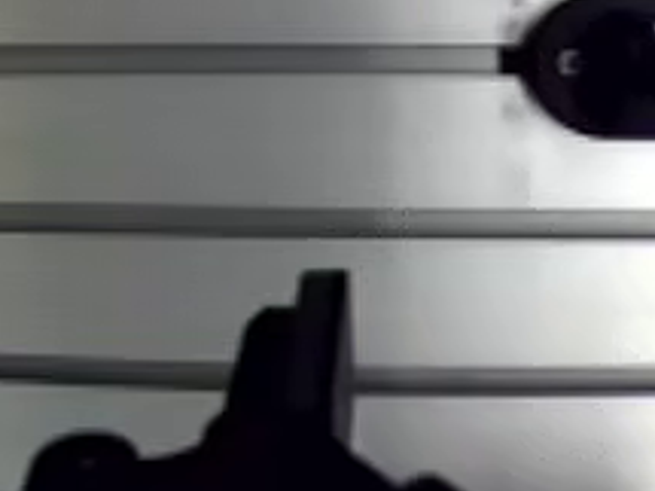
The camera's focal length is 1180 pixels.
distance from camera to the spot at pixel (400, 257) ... 0.360 m
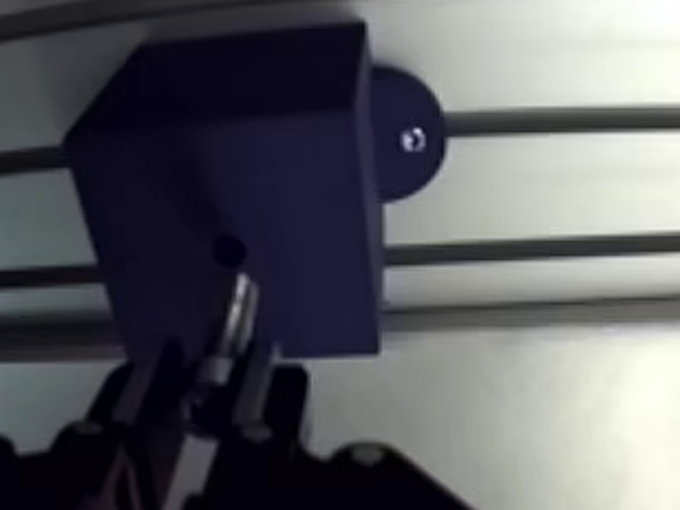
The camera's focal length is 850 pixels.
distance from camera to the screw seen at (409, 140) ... 0.261 m
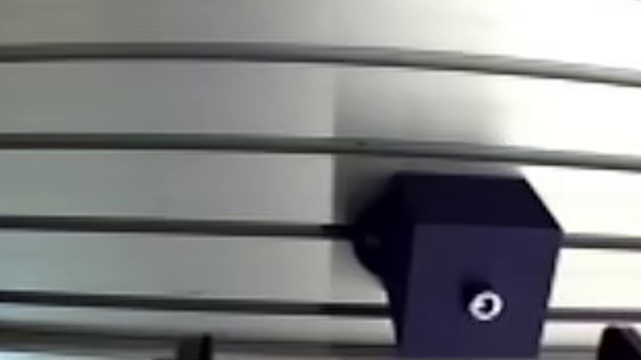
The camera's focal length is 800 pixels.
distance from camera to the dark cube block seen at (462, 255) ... 0.375 m
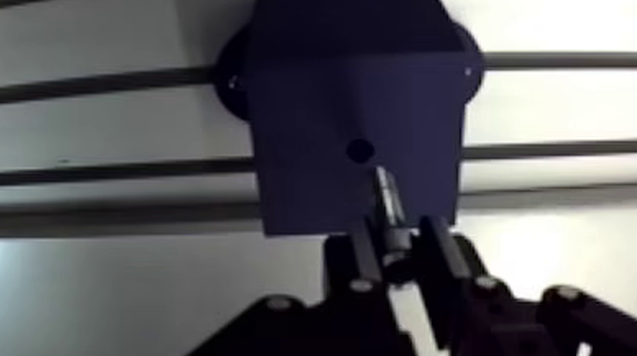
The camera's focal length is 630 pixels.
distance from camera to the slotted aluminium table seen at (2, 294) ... 0.349 m
